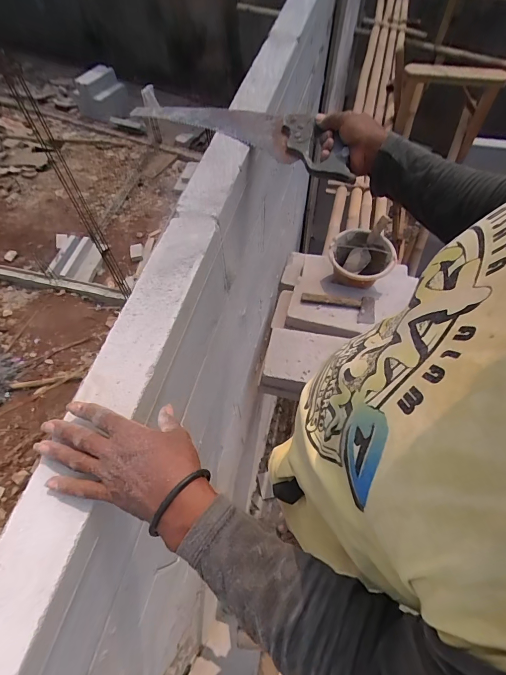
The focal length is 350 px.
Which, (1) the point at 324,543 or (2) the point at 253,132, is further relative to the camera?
(2) the point at 253,132

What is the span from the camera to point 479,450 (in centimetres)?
14.2

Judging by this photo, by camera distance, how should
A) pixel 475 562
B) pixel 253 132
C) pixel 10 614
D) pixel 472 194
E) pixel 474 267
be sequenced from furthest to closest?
1. pixel 253 132
2. pixel 472 194
3. pixel 10 614
4. pixel 474 267
5. pixel 475 562

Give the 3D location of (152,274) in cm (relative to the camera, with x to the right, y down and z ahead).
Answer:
(-13.8, -8.7, 48.7)

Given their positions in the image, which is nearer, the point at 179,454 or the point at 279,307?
the point at 179,454

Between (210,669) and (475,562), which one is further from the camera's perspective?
(210,669)

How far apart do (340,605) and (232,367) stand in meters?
0.941

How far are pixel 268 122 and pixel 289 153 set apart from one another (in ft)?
0.314

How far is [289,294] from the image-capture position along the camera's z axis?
1570mm

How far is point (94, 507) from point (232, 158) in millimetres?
564

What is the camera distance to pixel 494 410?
5.70 inches

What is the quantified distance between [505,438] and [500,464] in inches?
0.40

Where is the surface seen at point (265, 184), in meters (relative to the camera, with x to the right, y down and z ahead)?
(0.031, -0.368, 0.854)

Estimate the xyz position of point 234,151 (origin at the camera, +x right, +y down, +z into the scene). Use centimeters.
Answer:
(-3.3, -33.6, 64.1)

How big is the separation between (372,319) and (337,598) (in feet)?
3.884

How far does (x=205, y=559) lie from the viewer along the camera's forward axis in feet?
0.929

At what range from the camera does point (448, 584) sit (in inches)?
5.42

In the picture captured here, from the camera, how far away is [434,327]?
8.47 inches

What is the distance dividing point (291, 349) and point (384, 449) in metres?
1.154

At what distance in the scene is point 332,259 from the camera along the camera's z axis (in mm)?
1386

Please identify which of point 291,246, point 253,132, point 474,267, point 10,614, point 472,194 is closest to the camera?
point 474,267

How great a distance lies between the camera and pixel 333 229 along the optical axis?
78.99 inches

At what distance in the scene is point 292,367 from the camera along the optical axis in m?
1.298
